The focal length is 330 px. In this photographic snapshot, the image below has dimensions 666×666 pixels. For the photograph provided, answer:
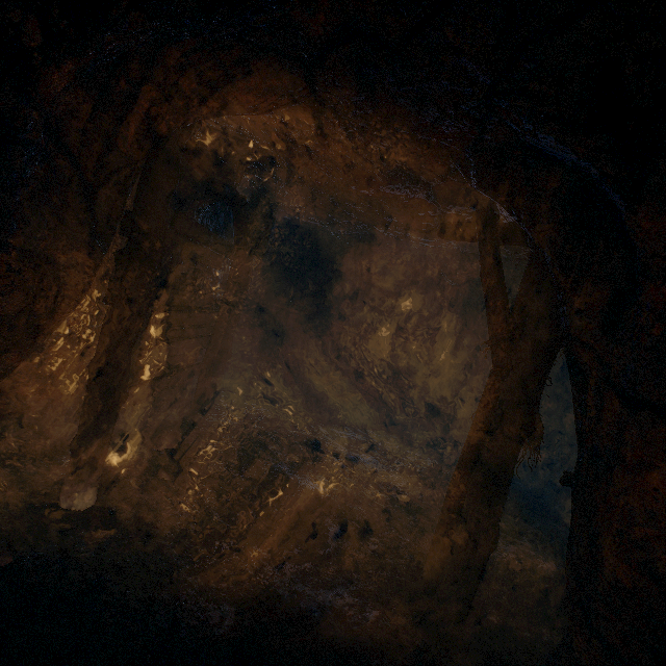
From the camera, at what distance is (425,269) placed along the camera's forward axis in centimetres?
786

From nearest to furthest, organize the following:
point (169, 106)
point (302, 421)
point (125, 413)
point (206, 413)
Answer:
point (169, 106)
point (125, 413)
point (206, 413)
point (302, 421)

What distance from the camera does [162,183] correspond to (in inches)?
130

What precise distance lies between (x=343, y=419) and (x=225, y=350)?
3.49 meters

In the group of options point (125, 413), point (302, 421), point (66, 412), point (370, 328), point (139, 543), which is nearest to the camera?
point (139, 543)

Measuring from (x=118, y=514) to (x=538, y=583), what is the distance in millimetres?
5211

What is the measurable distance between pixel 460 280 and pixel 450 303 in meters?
0.65

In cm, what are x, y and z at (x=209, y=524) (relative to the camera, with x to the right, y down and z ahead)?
(-144, 224, 388)

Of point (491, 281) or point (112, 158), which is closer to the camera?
point (112, 158)

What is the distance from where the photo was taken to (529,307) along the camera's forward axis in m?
3.46

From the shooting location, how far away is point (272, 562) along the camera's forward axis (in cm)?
359

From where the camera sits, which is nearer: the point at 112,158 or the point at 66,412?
the point at 112,158

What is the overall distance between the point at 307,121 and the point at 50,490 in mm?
4873

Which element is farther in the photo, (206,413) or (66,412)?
(206,413)

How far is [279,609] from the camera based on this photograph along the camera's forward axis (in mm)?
2979

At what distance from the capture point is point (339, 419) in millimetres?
8391

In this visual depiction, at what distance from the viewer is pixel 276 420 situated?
7320mm

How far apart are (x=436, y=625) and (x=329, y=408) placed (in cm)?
511

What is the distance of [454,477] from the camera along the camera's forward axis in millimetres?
3734

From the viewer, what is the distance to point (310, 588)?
3.38m

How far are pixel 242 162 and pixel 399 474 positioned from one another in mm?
6317

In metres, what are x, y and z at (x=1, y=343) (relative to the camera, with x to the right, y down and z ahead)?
(-2.91, 0.10, 2.93)

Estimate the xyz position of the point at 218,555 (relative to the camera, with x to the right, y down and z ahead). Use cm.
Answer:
(-120, 232, 347)
